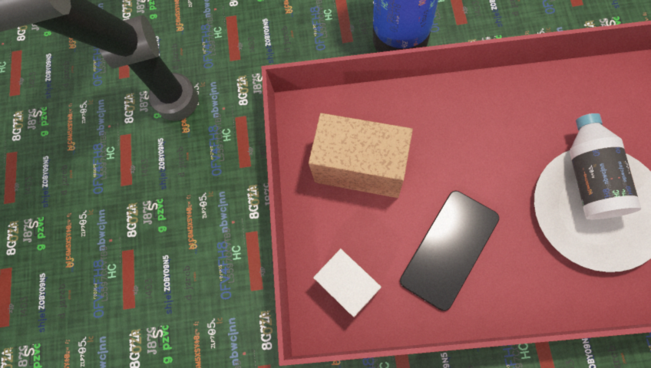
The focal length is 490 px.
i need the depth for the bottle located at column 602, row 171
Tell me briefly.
24.1 inches from the camera.

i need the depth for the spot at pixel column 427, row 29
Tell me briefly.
27.5 inches from the camera.

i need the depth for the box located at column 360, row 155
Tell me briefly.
24.5 inches from the camera.

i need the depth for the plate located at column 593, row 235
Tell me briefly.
26.0 inches from the camera.

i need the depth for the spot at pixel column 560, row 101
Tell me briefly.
28.4 inches from the camera.

